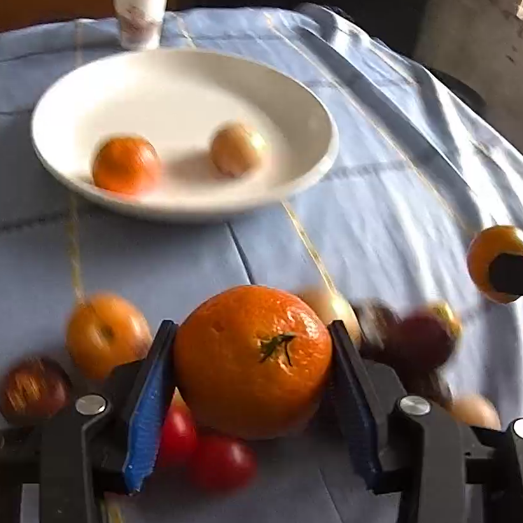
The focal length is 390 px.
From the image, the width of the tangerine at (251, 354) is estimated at 0.042 m.
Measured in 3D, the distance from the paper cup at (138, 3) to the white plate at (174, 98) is 0.167 m.
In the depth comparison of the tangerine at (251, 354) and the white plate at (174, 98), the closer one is the tangerine.
